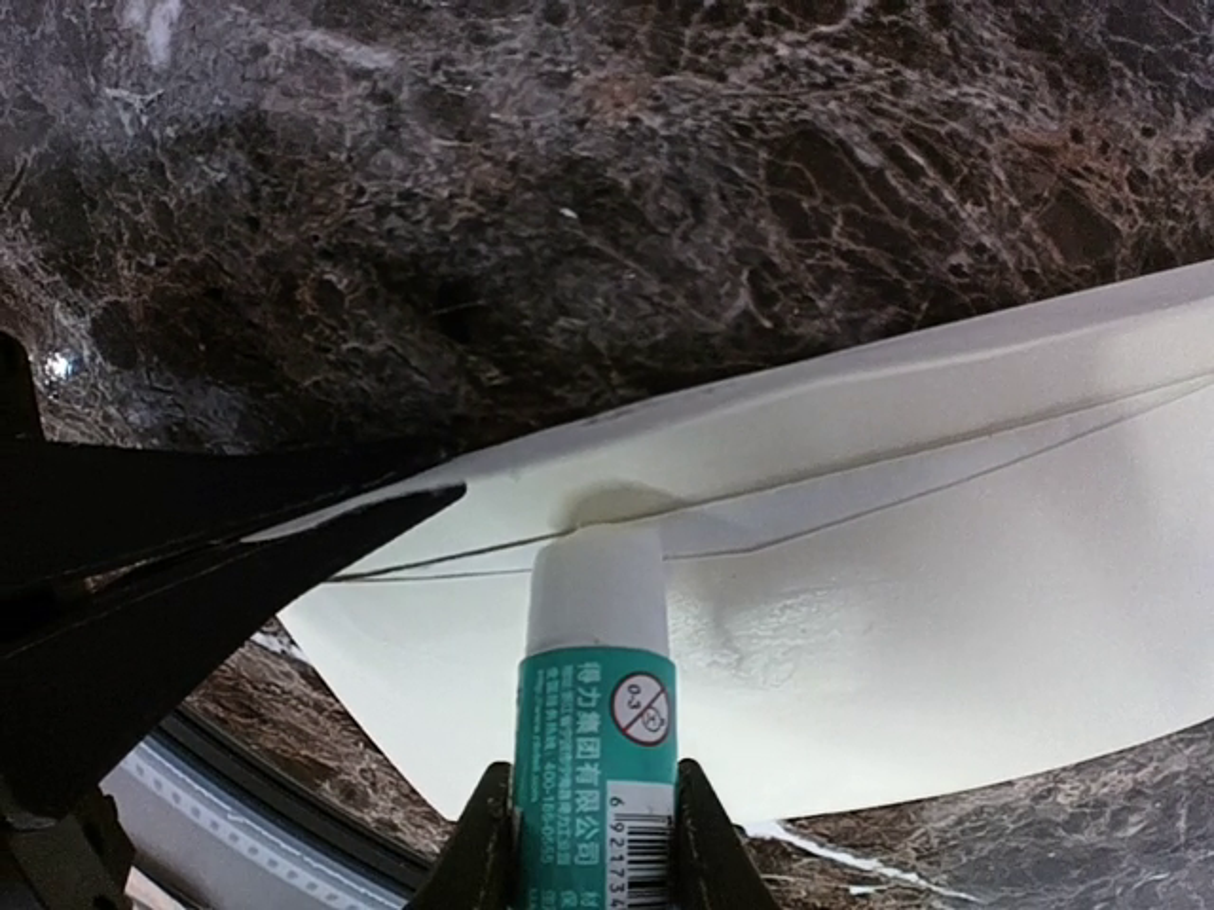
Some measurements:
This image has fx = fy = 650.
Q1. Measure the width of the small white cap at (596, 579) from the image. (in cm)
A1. Approximately 1.9 cm.

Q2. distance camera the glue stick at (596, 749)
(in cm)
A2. Approximately 7.5 cm.

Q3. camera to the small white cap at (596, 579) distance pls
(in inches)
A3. Approximately 3.6 in.

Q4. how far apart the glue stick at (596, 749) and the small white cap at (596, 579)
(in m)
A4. Approximately 0.024 m.

